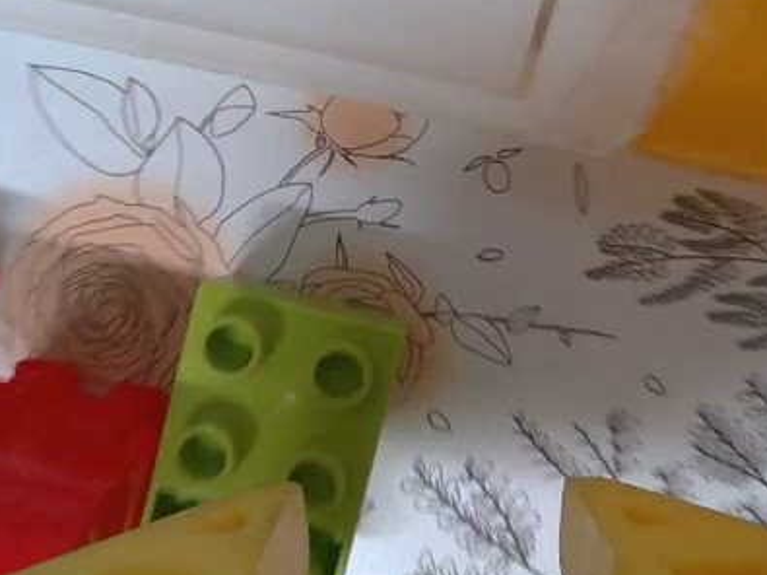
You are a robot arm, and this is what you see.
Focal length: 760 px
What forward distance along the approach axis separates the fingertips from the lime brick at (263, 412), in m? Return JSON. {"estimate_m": 0.020}
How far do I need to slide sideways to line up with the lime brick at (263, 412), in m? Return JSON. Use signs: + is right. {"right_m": -0.025}
